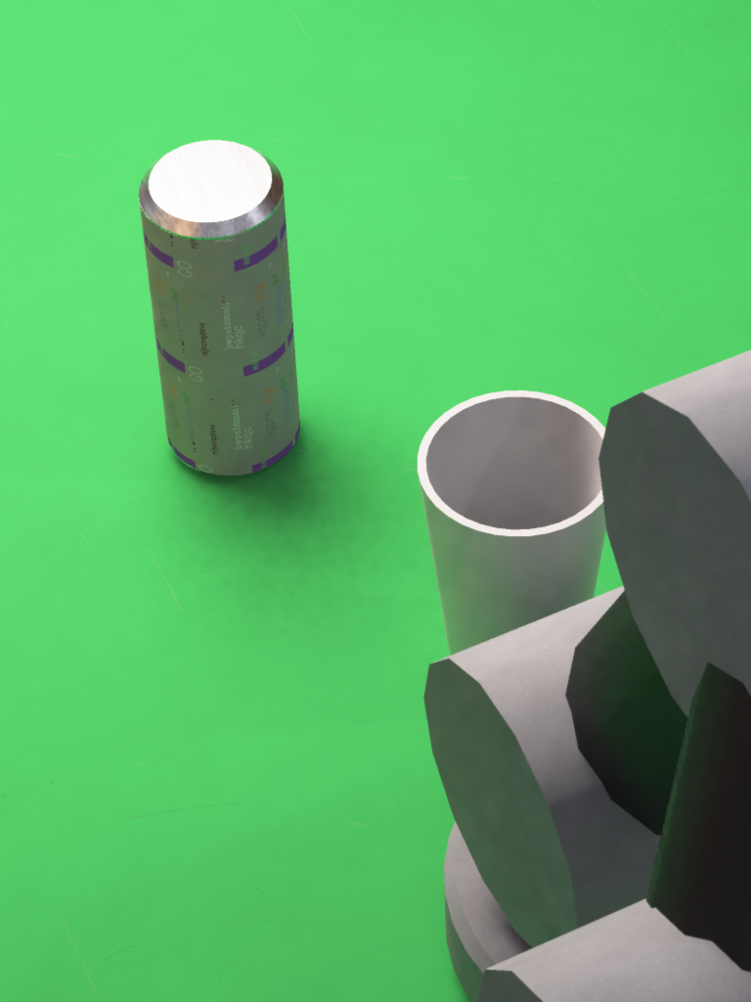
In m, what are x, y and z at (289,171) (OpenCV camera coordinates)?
(-0.037, -0.142, 1.299)

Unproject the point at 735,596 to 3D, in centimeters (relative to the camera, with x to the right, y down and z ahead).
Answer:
(8.4, 2.2, 70.0)

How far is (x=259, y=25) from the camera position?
1368 mm

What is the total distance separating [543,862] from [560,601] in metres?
0.151

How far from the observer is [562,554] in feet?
3.353

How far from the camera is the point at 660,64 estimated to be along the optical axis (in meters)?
1.340

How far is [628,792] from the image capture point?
2.895 ft

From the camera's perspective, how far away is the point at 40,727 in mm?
1095

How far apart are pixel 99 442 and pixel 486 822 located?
0.999 ft

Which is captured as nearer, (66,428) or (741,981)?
(741,981)

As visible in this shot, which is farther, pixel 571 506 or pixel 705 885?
pixel 571 506

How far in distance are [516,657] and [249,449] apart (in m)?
0.268

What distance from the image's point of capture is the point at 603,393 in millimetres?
1202

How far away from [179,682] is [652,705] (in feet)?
1.040

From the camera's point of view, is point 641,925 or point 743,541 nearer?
point 743,541

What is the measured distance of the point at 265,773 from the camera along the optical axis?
107.8 cm

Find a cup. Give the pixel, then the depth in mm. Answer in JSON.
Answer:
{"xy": [511, 486], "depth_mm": 1081}

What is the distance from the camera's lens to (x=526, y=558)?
1.018m
